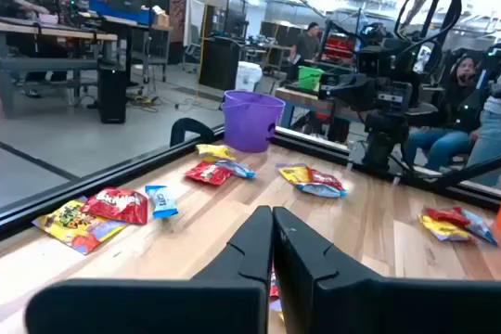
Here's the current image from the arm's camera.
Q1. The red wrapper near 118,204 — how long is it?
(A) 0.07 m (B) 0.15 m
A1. A

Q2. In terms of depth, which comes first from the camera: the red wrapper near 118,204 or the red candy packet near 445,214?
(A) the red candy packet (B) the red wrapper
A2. B

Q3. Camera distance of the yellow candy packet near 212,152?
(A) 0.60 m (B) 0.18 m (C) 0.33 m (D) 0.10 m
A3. A

